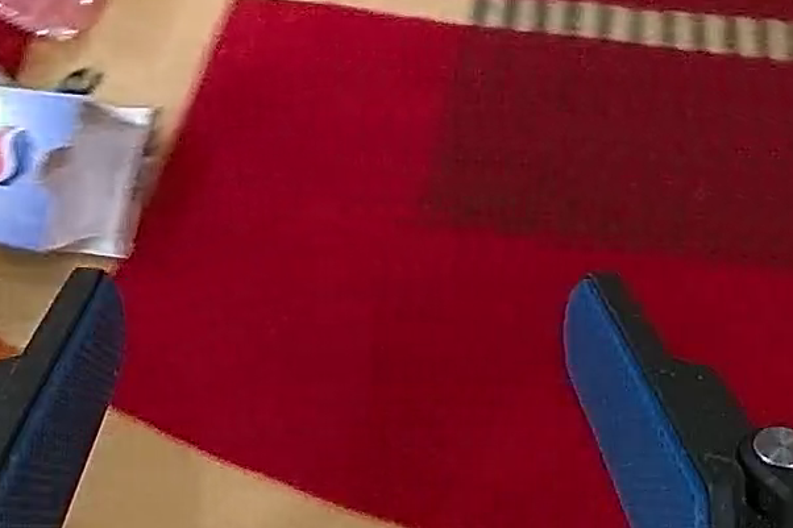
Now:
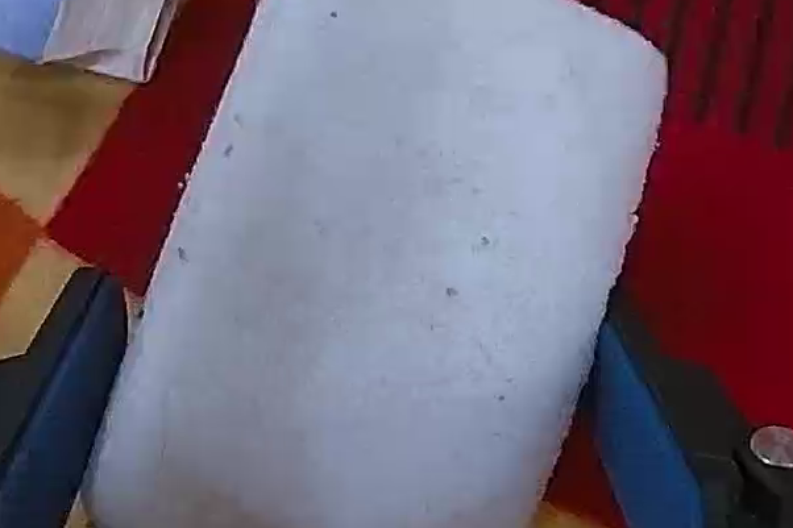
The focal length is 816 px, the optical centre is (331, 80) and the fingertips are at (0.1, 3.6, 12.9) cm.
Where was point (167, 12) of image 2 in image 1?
[136, 204]
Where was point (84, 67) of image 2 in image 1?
[77, 251]
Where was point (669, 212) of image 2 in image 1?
[521, 313]
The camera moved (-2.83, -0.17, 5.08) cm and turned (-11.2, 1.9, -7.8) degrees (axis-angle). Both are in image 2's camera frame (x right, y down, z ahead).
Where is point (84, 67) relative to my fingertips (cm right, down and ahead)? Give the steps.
Same point in image 1: (77, 251)
Lens distortion: too large to triangulate
Depth ≈ 16.3 cm
Right of the camera ≈ -5.1 cm
Down from the camera ≈ -0.3 cm
Offset = (right, down, depth) - fingertips = (-5.1, -0.3, 16.3) - (0.1, 3.6, 12.9) = (-5.2, -3.9, 3.4) cm
Would closing now pinch that exact spot? no
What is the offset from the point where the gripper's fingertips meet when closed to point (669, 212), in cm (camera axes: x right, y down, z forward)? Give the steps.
Same point in image 1: (521, 313)
Lens distortion: too large to triangulate
Depth ≈ 13.2 cm
Right of the camera ≈ 5.9 cm
Down from the camera ≈ 2.3 cm
Offset = (right, down, depth) - fingertips = (5.9, 2.3, 13.2) - (0.1, 3.6, 12.9) = (5.8, -1.3, 0.3) cm
Would closing now pinch that exact spot? no
